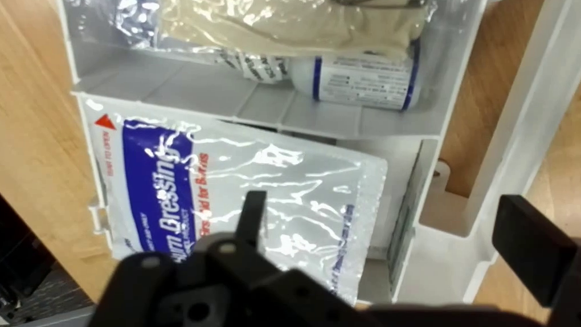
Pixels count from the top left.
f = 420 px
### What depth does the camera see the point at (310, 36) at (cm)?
I'd estimate 15.9 cm.

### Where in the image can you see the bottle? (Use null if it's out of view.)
(365, 80)

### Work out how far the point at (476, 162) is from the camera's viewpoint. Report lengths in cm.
I'd say 21.8 cm.

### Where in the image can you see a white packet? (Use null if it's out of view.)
(294, 167)

